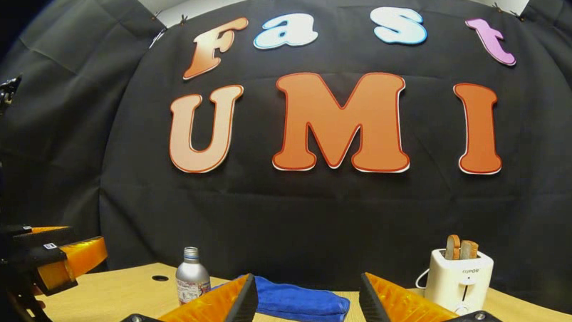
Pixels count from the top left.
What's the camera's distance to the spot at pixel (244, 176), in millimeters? 605
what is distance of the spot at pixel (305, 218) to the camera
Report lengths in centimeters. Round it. 55
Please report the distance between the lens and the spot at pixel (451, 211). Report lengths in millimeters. 439
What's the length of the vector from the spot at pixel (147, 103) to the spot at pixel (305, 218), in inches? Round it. 33
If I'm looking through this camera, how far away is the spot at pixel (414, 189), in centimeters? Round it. 48
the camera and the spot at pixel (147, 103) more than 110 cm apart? No.
